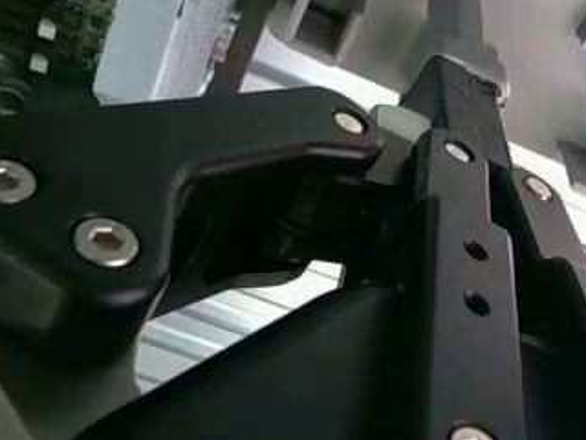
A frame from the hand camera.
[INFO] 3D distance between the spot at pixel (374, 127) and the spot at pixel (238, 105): 2 cm
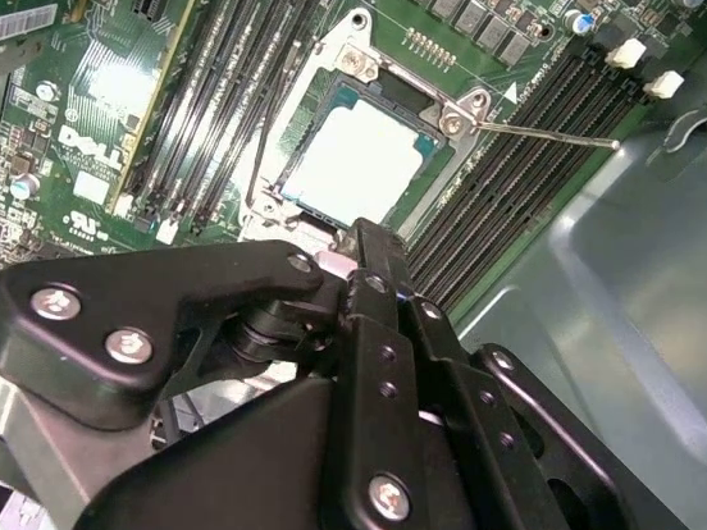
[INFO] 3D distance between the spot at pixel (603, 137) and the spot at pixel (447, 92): 7 cm
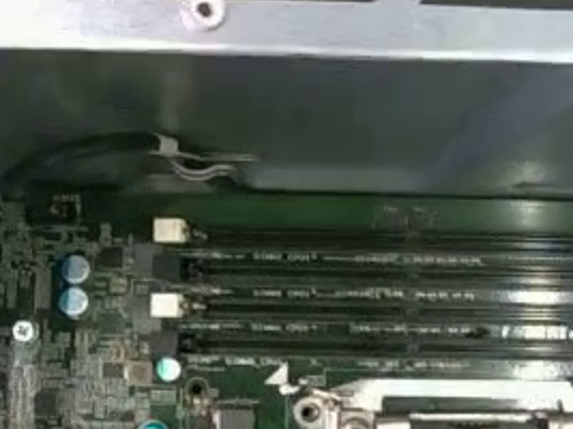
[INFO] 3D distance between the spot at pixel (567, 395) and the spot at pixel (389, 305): 6 cm
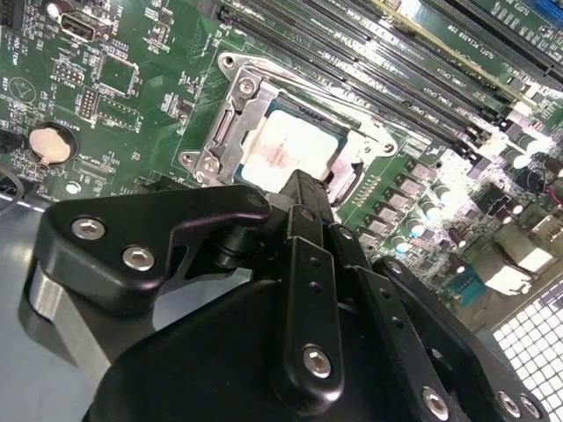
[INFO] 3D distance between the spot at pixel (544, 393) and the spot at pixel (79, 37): 28 cm
